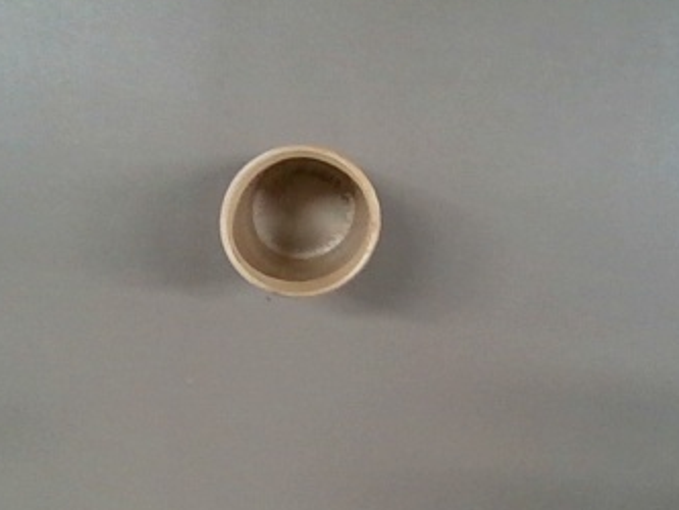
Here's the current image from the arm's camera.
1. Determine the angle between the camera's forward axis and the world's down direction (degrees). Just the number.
7
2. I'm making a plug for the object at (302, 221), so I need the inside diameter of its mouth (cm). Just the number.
7
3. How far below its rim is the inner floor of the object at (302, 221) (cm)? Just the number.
12
